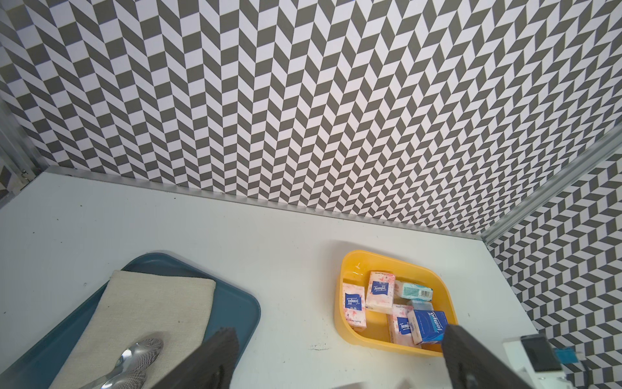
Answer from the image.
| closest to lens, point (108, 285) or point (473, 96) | point (108, 285) |
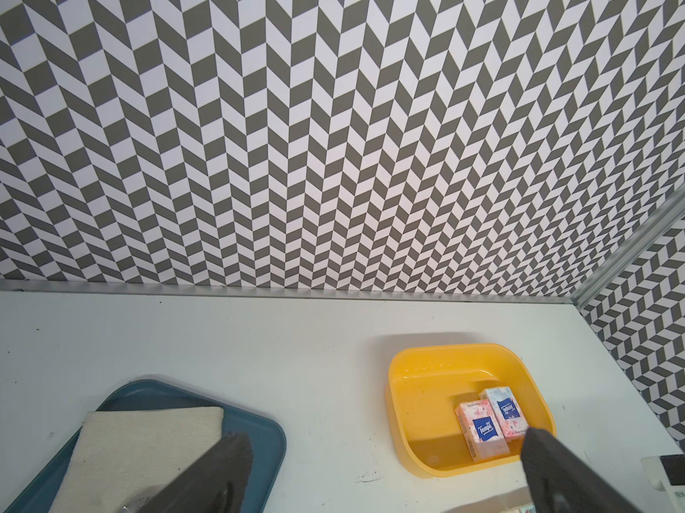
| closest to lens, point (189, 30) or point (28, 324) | point (189, 30) |
